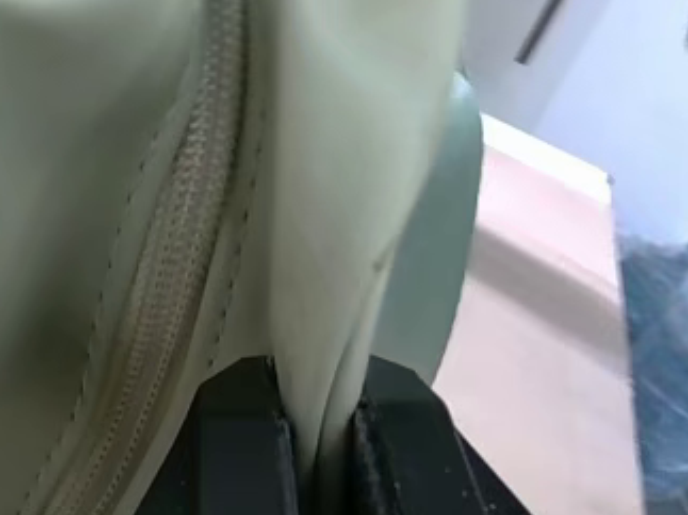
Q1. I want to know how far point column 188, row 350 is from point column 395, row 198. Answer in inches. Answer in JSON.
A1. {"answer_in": 1.4}

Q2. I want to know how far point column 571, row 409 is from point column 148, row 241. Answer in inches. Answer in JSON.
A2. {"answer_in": 13.2}

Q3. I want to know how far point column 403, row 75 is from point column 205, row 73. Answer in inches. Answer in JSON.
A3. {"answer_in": 0.9}

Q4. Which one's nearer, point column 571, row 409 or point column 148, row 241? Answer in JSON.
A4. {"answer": "point column 148, row 241"}

